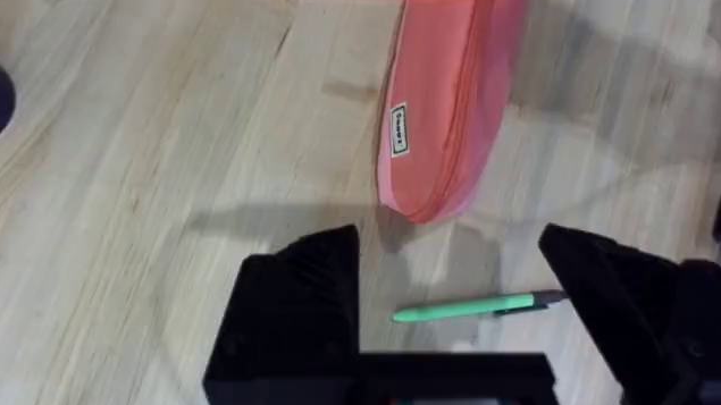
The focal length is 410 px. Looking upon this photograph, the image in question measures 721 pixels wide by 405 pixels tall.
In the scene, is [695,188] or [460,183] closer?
[460,183]

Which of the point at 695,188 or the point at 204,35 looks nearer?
the point at 204,35

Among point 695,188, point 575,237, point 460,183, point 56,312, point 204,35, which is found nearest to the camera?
point 575,237

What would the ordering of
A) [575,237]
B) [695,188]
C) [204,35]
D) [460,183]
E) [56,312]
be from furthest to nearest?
[695,188] > [204,35] > [56,312] > [460,183] > [575,237]

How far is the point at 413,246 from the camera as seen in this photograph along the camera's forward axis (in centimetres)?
33.6

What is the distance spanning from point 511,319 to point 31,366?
36.4cm

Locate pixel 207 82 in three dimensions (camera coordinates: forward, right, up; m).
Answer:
(0.335, -0.124, 0.098)

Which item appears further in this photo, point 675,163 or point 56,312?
point 675,163

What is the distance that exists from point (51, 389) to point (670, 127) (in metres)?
0.55

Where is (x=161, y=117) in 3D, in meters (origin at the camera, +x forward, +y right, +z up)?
(0.328, -0.158, 0.068)

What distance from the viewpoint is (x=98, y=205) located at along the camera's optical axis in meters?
0.31

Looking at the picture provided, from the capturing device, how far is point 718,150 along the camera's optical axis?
1.241 ft

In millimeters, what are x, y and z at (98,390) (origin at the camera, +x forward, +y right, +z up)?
(297, -191, -137)

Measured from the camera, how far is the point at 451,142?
0.828ft

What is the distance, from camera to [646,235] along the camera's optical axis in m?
0.36

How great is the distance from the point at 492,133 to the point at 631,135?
0.16 meters

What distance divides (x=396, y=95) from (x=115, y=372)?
0.29 meters

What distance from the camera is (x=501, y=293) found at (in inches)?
13.37

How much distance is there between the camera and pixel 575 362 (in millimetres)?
339

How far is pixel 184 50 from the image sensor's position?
1.105ft

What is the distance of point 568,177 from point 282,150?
0.803ft

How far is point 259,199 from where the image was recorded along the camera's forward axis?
1.075 feet

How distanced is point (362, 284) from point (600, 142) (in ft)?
0.80
